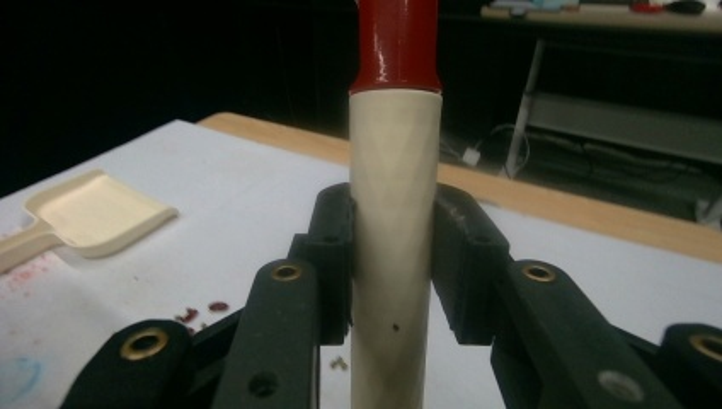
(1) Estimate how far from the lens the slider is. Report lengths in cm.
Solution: This photo doesn't show any slider.
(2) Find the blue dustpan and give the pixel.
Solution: This photo doesn't show any blue dustpan.
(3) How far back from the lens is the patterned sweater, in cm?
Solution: I can't see the patterned sweater here.
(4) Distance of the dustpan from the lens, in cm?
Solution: 44.4 cm
